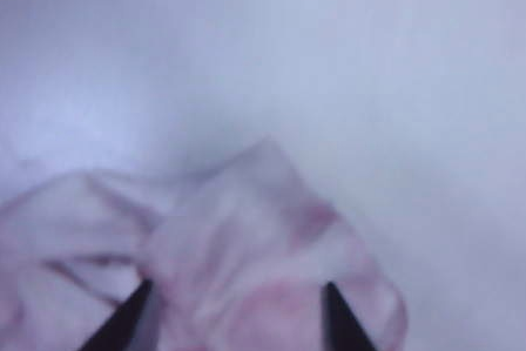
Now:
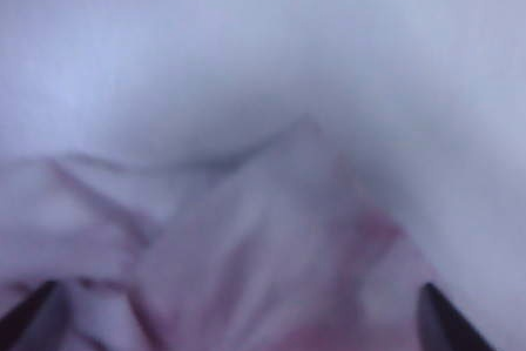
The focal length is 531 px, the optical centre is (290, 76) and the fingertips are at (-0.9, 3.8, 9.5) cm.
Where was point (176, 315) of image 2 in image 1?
[175, 282]
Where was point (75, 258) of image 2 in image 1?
[102, 241]
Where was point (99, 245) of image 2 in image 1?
[119, 232]
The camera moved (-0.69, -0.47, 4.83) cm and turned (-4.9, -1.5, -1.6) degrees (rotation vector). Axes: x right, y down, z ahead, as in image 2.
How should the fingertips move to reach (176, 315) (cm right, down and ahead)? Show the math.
In image 1: (175, 282)
Lens distortion: small
With the camera's turn undone = (175, 282) rotated by (4.9, 1.5, 1.6) degrees = (188, 227)
Disparity in y = 227 - 315 = -88 px
Pixels from centre = 227 - 76 = 151 px
Depth = (focal length * move down - pixels from centre * move ahead) / disparity = (531 * (-0.47) - 151 * 4.83) / (-88) = (-249.57 - 729.33) / (-88) = -978.9 / (-88) = 11.1 cm
Right of the camera = (x - centre x) * depth / focal length = (176 - 290) * 11.1 / 531 = -2.4 cm
Down from the camera = (y - centre y) * depth / focal length = (315 - 76) * 11.1 / 531 = 5.0 cm
Offset = (right, down, depth) - fingertips = (-2.4, 5.0, 11.1) - (-0.9, 3.8, 9.5) = (-1.5, 1.2, 1.6) cm
Would the fingertips close on that exact spot? no
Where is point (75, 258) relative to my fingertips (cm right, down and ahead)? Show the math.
In image 1: (102, 241)
Lens distortion: small
With the camera's turn undone = (102, 241) rotated by (4.9, 1.5, 1.6) degrees = (118, 186)
Disparity in y = 186 - 258 = -72 px
Pixels from centre = 186 - 76 = 110 px
Depth = (focal length * move down - pixels from centre * move ahead) / disparity = (531 * (-0.47) - 110 * 4.83) / (-72) = (-249.57 - 531.3) / (-72) = -780.87 / (-72) = 10.8 cm
Right of the camera = (x - centre x) * depth / focal length = (75 - 290) * 10.8 / 531 = -4.4 cm
Down from the camera = (y - centre y) * depth / focal length = (258 - 76) * 10.8 / 531 = 3.7 cm
Offset = (right, down, depth) - fingertips = (-4.4, 3.7, 10.8) - (-0.9, 3.8, 9.5) = (-3.5, -0.1, 1.3) cm
Would the fingertips close on that exact spot? maybe
